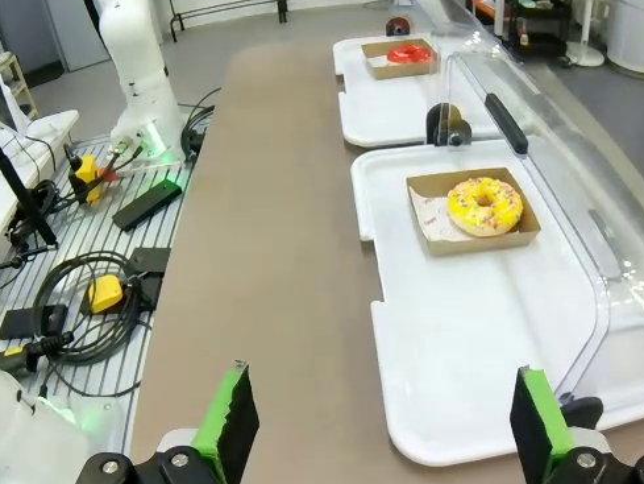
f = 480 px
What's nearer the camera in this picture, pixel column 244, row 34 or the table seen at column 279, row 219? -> the table seen at column 279, row 219
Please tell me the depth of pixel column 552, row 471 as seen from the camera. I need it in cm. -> 9.0 centimetres
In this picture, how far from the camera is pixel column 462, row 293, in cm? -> 50.3 centimetres
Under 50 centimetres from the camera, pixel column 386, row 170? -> no
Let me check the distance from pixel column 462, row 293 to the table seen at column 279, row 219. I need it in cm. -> 26.8 centimetres
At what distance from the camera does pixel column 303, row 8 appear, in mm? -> 4050 millimetres
